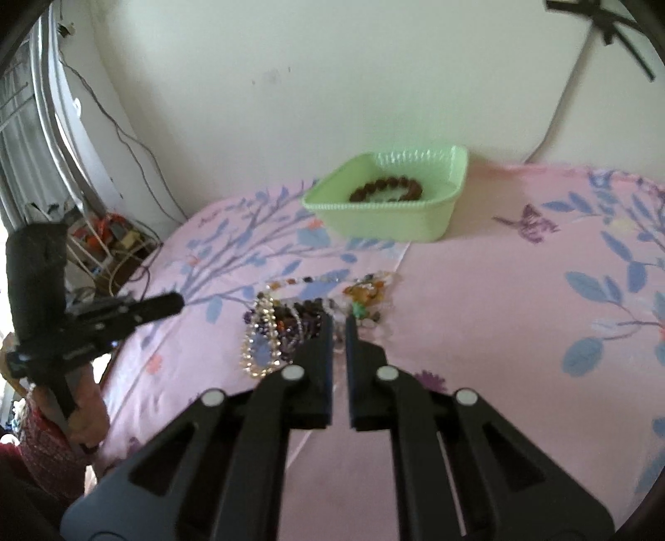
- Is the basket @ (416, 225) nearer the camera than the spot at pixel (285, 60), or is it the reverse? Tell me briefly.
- The basket @ (416, 225), by the look of it.
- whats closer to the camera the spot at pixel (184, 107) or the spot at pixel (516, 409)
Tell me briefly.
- Closer: the spot at pixel (516, 409)
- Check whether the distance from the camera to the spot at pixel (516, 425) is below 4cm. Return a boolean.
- false
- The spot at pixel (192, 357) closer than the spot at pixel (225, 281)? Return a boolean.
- true
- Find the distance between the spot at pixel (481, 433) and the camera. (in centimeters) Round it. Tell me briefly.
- I'd say 5cm.
